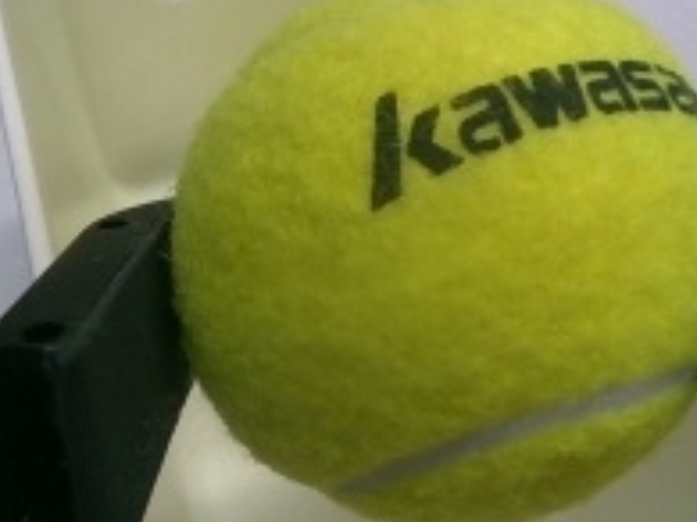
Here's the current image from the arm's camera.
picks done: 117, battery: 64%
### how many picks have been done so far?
117 picks have been done.

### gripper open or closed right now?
Can't tell for sure, since only one black finger-like part is in view.

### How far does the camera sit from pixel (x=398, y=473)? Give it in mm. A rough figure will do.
around 82 millimeters

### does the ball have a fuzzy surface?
yes, fuzzy felt

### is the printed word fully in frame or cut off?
cut off on the right

